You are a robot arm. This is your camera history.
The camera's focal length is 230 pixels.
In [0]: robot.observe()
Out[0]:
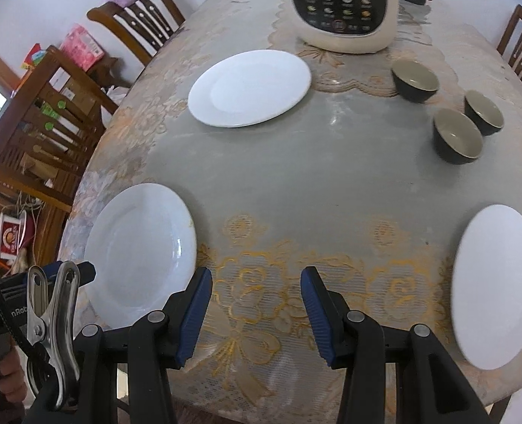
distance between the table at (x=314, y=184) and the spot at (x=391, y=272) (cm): 9.6
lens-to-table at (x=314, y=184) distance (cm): 19.2
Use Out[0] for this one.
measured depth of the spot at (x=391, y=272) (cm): 15.2
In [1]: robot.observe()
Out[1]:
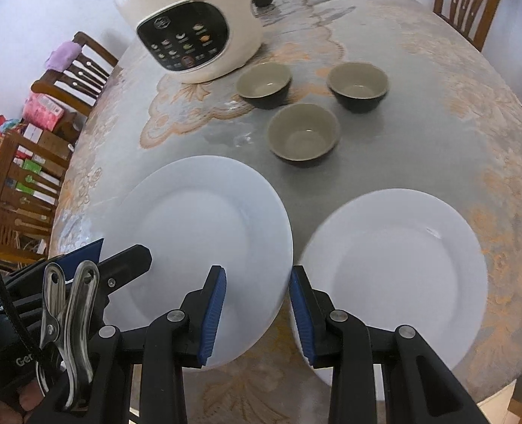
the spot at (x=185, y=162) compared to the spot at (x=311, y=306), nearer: spot at (x=311, y=306)
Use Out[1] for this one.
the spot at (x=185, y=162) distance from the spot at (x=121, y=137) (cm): 24.7
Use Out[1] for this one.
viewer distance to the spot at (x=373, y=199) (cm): 14.7
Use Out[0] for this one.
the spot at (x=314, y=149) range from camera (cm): 20.5
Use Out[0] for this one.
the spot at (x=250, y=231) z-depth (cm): 18.9
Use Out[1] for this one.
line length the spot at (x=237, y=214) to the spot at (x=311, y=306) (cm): 7.5
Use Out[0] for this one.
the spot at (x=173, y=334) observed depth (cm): 6.8
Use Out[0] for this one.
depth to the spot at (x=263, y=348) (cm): 15.3
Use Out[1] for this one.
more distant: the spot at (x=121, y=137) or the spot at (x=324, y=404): spot at (x=121, y=137)
